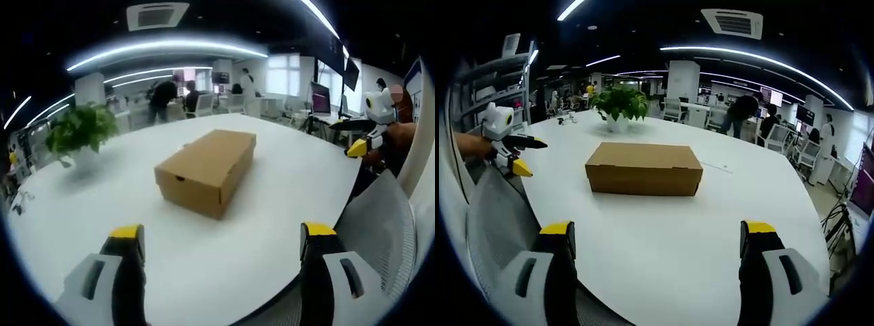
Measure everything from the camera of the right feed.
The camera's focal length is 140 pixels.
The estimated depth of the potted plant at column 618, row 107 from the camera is seventy-six centimetres.
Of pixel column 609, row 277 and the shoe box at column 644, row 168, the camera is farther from the shoe box at column 644, row 168.
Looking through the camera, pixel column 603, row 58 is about four hundred forty-nine centimetres away.
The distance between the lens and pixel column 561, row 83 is four hundred sixty-four centimetres.
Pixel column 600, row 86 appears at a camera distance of five hundred seventy-three centimetres.
